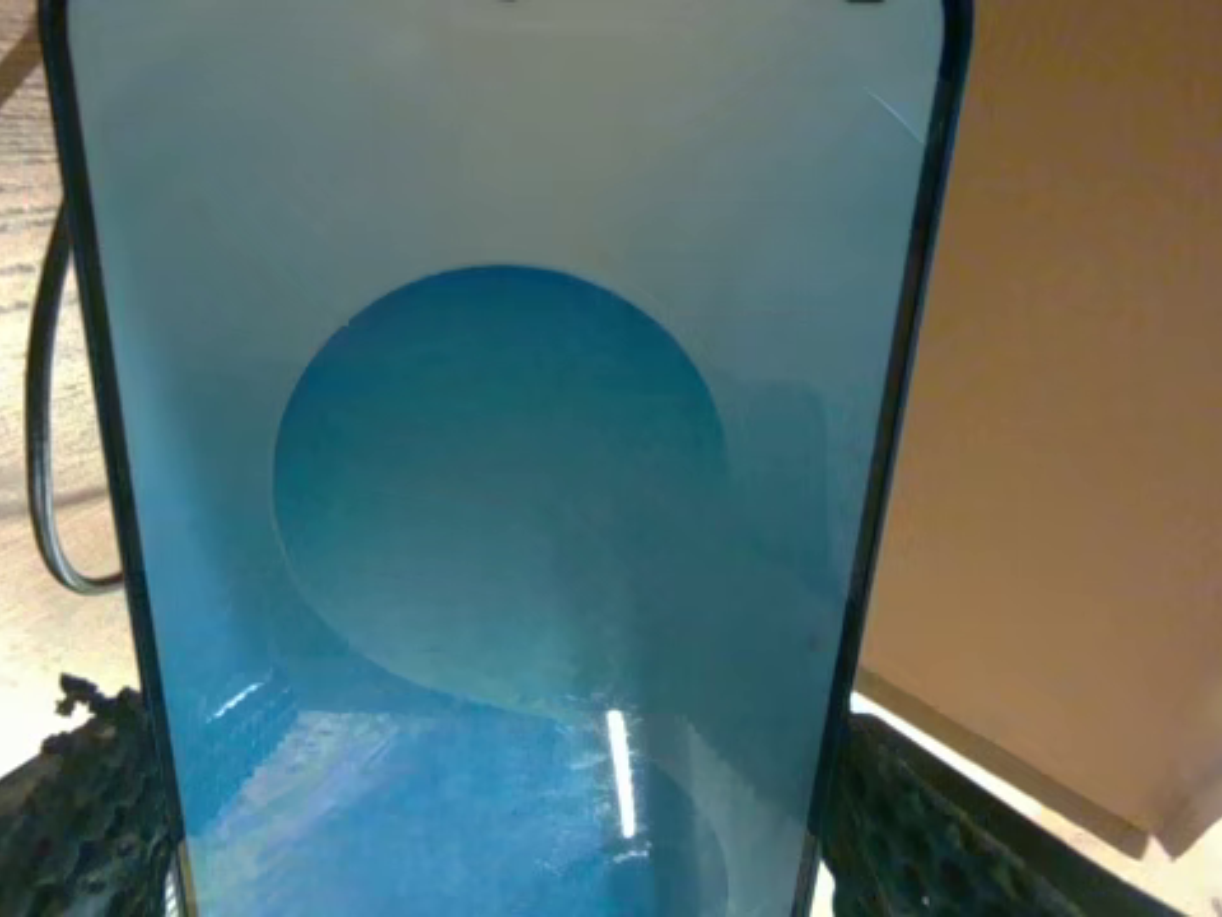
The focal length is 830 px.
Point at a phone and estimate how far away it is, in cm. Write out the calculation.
Location: (502, 240)
Edges: (108, 458), (889, 458)
Apparent span = 889 - 108 = 781 px
Actual span ≈ 7.7 cm
Depth = focal length × actual span / apparent span = 830 × 7.7 / 781 = 8.2 cm
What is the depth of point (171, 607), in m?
0.083
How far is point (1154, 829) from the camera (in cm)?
87.2
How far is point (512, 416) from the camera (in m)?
0.080
